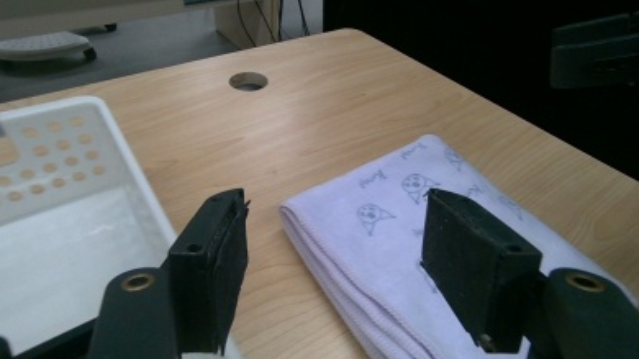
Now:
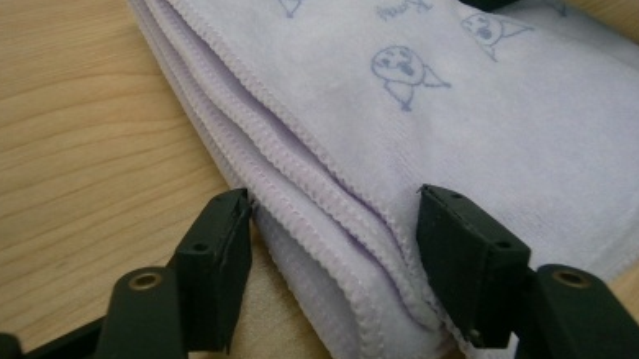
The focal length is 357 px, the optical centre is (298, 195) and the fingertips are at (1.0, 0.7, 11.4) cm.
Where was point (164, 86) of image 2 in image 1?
[306, 271]
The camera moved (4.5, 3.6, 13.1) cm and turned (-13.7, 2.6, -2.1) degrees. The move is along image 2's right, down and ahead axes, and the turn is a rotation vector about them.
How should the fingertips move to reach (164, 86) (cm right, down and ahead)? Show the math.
Match in image 1: (306, 271)
Lens distortion: small
With the camera's turn undone = (306, 271) rotated by (13.7, -2.6, 2.1) degrees = (289, 184)
Disparity in x = 289 - 164 = 125 px
Pixels from centre = 289 - 298 = -9 px
Depth = (focal length * move right - pixels from centre * move ahead) / disparity = (357 * 4.5 - (-9) * 13.1) / 125 = (1606.5 - (-117.9)) / 125 = 1724.4 / 125 = 13.8 cm
Right of the camera = (x - centre x) * depth / focal length = (164 - 298) * 13.8 / 357 = -5.2 cm
Down from the camera = (y - centre y) * depth / focal length = (86 - 195) * 13.8 / 357 = -4.2 cm
Offset = (right, down, depth) - fingertips = (-5.2, -4.2, 13.8) - (1.0, 0.7, 11.4) = (-6.2, -4.9, 2.4) cm
If I closed now, would that point be between the fingertips? no
